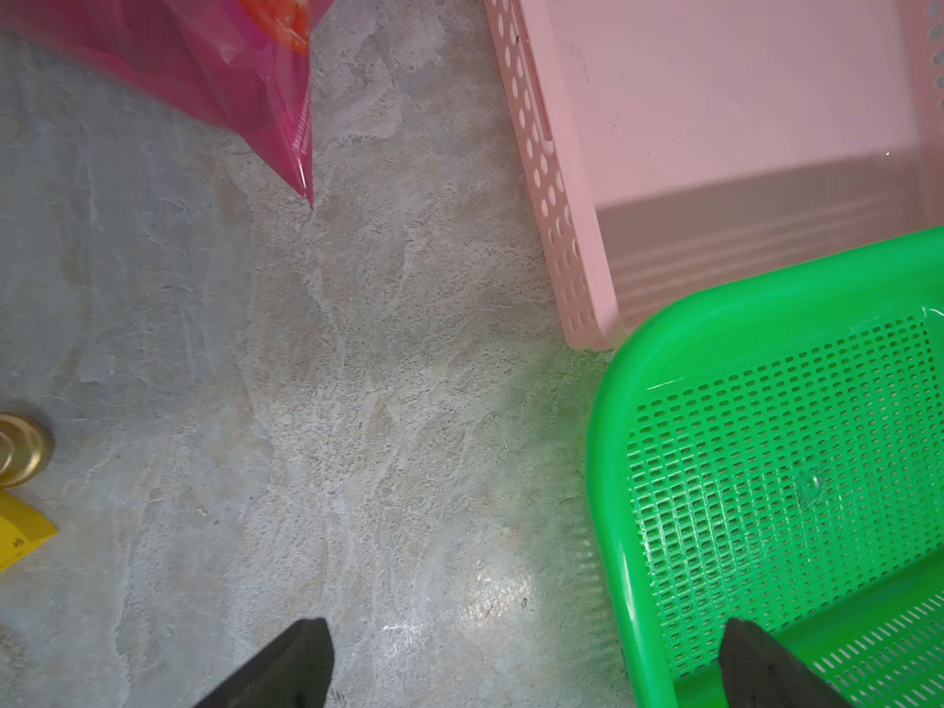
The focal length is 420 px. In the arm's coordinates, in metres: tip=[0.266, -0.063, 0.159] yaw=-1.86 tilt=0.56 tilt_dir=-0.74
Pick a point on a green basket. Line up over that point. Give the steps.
Green basket: at (870, 459)
Spot straight below the gripper: (462, 493)
Gap right in the image: about 0.288 m
Gap up in the image: about 0.007 m
Image right, in the arm's axes = (cos(yaw), sin(yaw)) = (cos(-1.86), sin(-1.86)) = (-0.285, -0.958)
Image up, in the arm's axes = (-sin(yaw), cos(yaw)) = (0.958, -0.285)
Move = gap right * image right + gap up * image up = 0.288 * (-0.285, -0.958) + 0.007 * (0.958, -0.285) = (-0.075, -0.278) m
New position = tip + move = (0.266, -0.063) + (-0.075, -0.278) = (0.191, -0.341) m
Distance to move = sqrt((-0.075)^2 + (-0.278)^2) = 0.288 m
Already lined up (within 0.02 m)? 0.288 >= 0.02, so no
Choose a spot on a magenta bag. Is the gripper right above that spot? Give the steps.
Magenta bag: at (213, 52)
Spot straight below the gripper: (462, 493)
Gap right in the image: about -0.087 m
Gap up in the image: about 0.152 m
Image right, in the arm's axes = (cos(yaw), sin(yaw)) = (cos(-1.86), sin(-1.86)) = (-0.285, -0.958)
Image up, in the arm's axes = (-sin(yaw), cos(yaw)) = (0.958, -0.285)
Move = gap right * image right + gap up * image up = -0.087 * (-0.285, -0.958) + 0.152 * (0.958, -0.285) = (0.170, 0.040) m
New position = tip + move = (0.266, -0.063) + (0.170, 0.040) = (0.436, -0.023) m
Distance to move = sqrt(0.170^2 + 0.040^2) = 0.175 m
Lined up (within 0.02 m)? 0.175 >= 0.02, so no
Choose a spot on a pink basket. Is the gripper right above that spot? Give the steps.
Pink basket: at (757, 134)
Spot straight below the gripper: (462, 493)
Gap right in the image: about 0.194 m
Gap up in the image: about 0.213 m
Image right, in the arm's axes = (cos(yaw), sin(yaw)) = (cos(-1.86), sin(-1.86)) = (-0.285, -0.958)
Image up, in the arm's axes = (-sin(yaw), cos(yaw)) = (0.958, -0.285)
Move = gap right * image right + gap up * image up = 0.194 * (-0.285, -0.958) + 0.213 * (0.958, -0.285) = (0.149, -0.247) m
New position = tip + move = (0.266, -0.063) + (0.149, -0.247) = (0.415, -0.310) m
Distance to move = sqrt(0.149^2 + (-0.247)^2) = 0.288 m
Lined up (within 0.02 m)? 0.288 >= 0.02, so no
